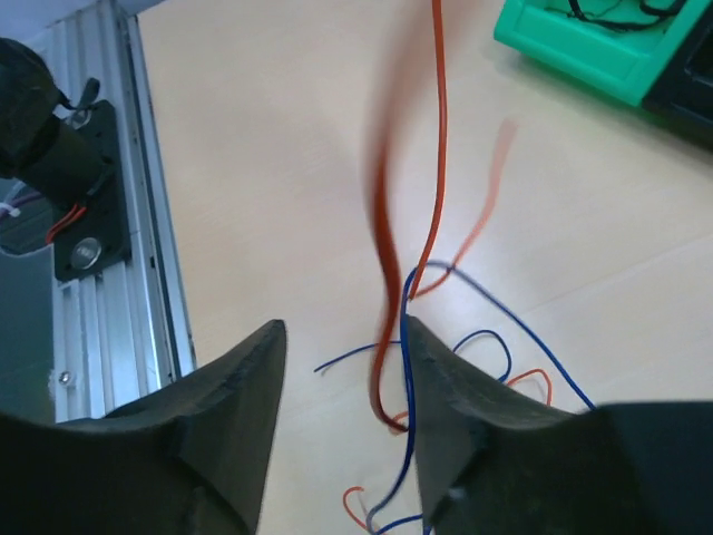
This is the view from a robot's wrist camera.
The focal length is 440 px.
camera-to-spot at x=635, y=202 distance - 0.285 metres
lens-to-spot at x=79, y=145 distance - 0.382 metres
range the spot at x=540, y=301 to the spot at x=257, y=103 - 0.302 metres
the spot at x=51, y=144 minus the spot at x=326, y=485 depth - 0.096 metres
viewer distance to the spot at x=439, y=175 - 0.328 metres
